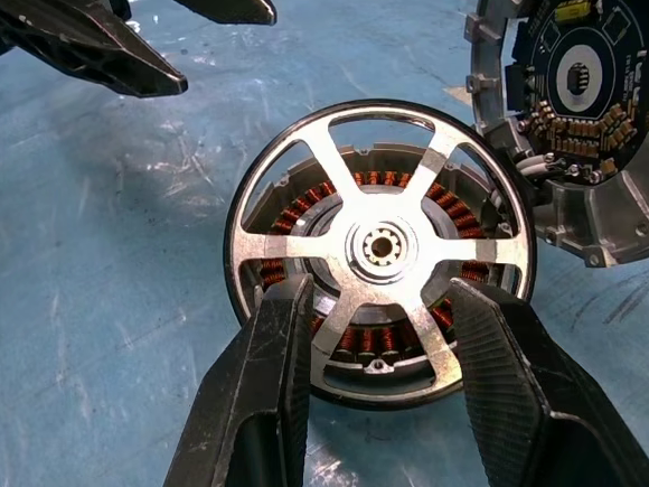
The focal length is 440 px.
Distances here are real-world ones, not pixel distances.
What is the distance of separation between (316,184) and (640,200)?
79mm

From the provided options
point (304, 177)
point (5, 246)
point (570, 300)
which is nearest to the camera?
point (304, 177)

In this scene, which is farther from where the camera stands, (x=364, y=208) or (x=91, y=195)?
(x=91, y=195)

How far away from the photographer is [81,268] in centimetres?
20.6

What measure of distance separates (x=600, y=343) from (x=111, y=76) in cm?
18.1

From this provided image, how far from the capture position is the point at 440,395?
0.105 m

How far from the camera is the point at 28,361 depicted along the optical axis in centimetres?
17.8

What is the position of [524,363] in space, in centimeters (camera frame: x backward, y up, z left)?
(-6.6, -1.8, -3.0)

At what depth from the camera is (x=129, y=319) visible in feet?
0.602

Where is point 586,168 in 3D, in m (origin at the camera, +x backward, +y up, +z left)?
(-0.115, 0.020, -0.069)

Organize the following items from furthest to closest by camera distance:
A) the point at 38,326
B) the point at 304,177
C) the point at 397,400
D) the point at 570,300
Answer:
the point at 38,326, the point at 570,300, the point at 304,177, the point at 397,400

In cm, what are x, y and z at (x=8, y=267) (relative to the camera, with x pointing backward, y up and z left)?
(-21.4, -1.1, 15.3)

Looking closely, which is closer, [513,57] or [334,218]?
[334,218]

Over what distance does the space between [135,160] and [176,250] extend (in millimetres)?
78

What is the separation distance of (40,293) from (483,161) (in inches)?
7.67

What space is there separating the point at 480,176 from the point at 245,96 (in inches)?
7.04

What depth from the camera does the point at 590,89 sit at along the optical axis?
11.0cm

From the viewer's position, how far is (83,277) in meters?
0.202

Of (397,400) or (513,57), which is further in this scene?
(513,57)

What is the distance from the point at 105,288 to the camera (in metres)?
0.196

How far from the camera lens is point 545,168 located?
0.127 metres

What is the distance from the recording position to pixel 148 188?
23.4 cm

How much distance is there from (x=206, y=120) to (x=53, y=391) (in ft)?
0.540
